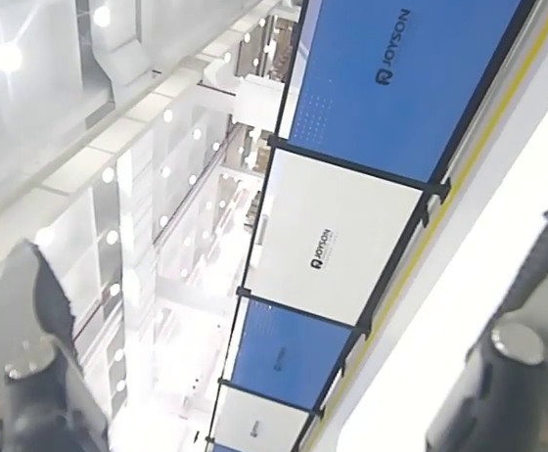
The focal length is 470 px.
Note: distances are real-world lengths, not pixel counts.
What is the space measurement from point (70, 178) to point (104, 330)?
3.18 meters

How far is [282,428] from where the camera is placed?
429.6 cm

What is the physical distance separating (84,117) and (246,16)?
5.29 m

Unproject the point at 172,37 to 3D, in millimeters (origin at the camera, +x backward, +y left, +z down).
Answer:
(-10154, 2252, -4381)

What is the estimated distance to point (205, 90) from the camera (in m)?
10.34

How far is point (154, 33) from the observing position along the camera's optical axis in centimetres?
970.8

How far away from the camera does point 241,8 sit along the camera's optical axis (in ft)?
38.29

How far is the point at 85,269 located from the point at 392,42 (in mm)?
8098

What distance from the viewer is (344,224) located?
2898 mm

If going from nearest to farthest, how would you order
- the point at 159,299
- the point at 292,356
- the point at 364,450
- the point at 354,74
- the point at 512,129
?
the point at 364,450
the point at 512,129
the point at 354,74
the point at 292,356
the point at 159,299

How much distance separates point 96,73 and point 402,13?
8.21m

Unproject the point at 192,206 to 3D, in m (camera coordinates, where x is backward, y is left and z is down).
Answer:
(-9.649, 1.678, -0.436)

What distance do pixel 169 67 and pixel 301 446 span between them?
8.88 m

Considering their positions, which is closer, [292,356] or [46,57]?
[292,356]

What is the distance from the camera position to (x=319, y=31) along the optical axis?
2273 millimetres

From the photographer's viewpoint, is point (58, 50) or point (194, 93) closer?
point (58, 50)

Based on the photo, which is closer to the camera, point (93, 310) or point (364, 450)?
point (364, 450)

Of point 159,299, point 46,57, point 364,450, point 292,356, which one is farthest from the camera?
point 159,299

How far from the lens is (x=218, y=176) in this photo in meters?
9.97

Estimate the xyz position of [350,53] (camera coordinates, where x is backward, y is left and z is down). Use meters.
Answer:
(-2.294, -0.424, -0.910)

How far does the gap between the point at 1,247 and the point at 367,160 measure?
6.32m

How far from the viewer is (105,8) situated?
8415 mm

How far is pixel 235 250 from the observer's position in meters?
9.60
